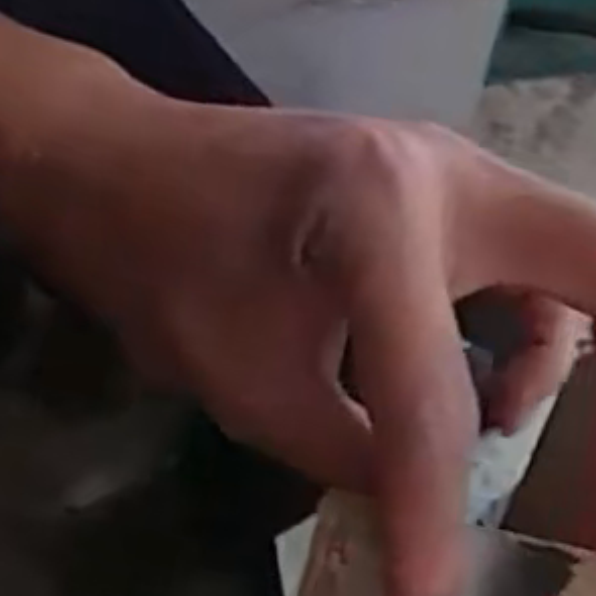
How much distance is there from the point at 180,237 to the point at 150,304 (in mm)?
19

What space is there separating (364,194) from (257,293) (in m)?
0.032

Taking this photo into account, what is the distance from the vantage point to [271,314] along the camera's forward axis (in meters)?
0.225

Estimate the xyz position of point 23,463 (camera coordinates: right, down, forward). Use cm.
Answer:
(-18.6, 11.2, 78.0)

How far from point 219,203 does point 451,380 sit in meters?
0.056

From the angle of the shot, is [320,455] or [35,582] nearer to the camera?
[320,455]

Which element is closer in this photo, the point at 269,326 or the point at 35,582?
the point at 269,326

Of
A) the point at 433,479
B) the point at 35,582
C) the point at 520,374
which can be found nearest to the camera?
the point at 433,479

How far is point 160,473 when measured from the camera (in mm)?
778

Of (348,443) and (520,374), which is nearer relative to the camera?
(348,443)

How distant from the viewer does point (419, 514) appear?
20.3 cm

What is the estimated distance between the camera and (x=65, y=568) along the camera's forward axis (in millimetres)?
775

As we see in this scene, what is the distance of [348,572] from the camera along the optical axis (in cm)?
22.3

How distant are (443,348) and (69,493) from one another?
24.30 inches

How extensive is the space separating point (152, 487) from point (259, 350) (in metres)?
0.568

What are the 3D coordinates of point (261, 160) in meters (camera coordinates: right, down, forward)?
(-0.007, -0.025, 0.217)

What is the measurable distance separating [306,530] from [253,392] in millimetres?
558

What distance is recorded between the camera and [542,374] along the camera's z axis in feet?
0.833

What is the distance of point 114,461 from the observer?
0.778 meters

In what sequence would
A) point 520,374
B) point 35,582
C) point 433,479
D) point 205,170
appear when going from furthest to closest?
point 35,582 > point 520,374 > point 205,170 > point 433,479

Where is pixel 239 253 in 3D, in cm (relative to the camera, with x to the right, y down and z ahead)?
(-1.1, -0.8, 22.2)

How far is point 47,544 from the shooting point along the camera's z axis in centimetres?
77.7

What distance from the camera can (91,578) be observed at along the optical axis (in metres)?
0.773
